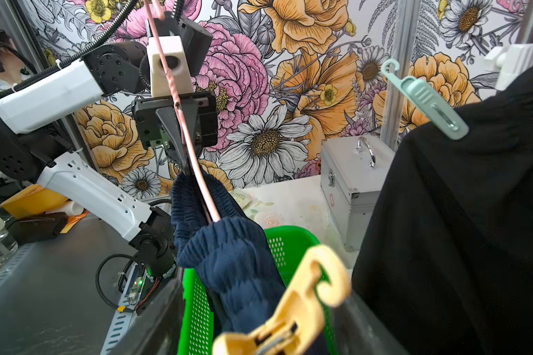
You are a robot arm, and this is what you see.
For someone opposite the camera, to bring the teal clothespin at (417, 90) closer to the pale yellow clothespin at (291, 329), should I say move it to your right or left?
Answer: right
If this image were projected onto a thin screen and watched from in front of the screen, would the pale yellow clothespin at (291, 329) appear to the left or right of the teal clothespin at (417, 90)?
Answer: left
